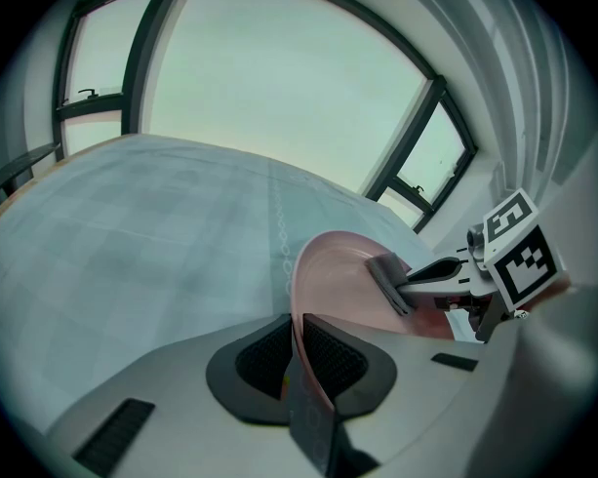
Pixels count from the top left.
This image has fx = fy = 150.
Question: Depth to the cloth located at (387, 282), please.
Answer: 18.2 cm

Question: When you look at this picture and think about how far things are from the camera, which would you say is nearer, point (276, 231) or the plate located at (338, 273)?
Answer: the plate located at (338, 273)

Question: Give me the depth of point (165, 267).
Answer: 10.1 cm

